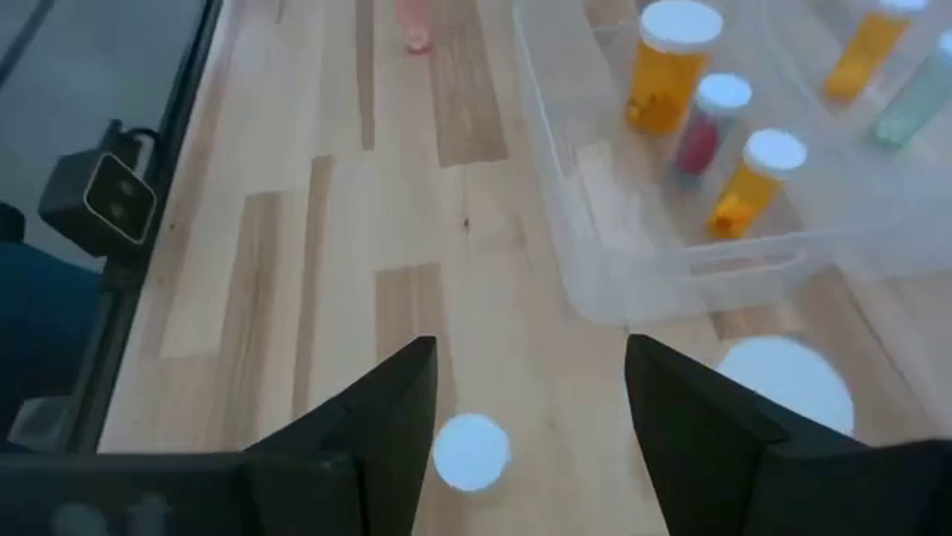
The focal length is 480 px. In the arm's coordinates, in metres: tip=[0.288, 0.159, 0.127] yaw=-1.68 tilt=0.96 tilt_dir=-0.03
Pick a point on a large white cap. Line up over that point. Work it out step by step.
Large white cap: at (722, 97)
Going straight down, the gripper lands at: (534, 472)
Gap right in the image ~ 0.106 m
Gap up in the image ~ 0.162 m
Image right, in the arm's axes = (cos(yaw), sin(yaw)) = (cos(-1.68), sin(-1.68)) = (-0.109, -0.994)
Image up, in the arm's axes = (-sin(yaw), cos(yaw)) = (0.994, -0.109)
Move = gap right * image right + gap up * image up = 0.106 * (-0.109, -0.994) + 0.162 * (0.994, -0.109) = (0.149, -0.123) m
Target = tip + move = (0.288, 0.159) + (0.149, -0.123) = (0.437, 0.036) m
Length of the move = sqrt(0.149**2 + (-0.123)**2) = 0.193 m
Lined up before the move (within 0.02 m)? 0.193 >= 0.02, so no
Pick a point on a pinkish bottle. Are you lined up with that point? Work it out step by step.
Pinkish bottle: at (414, 34)
Going straight down, the gripper lands at: (534, 472)
Gap right in the image ~ -0.073 m
Gap up in the image ~ 0.314 m
Image right, in the arm's axes = (cos(yaw), sin(yaw)) = (cos(-1.68), sin(-1.68)) = (-0.109, -0.994)
Image up, in the arm's axes = (-sin(yaw), cos(yaw)) = (0.994, -0.109)
Move = gap right * image right + gap up * image up = -0.073 * (-0.109, -0.994) + 0.314 * (0.994, -0.109) = (0.320, 0.038) m
Target = tip + move = (0.288, 0.159) + (0.320, 0.038) = (0.608, 0.197) m
Length of the move = sqrt(0.320**2 + 0.038**2) = 0.322 m
Lined up (within 0.02 m)? 0.322 >= 0.02, so no
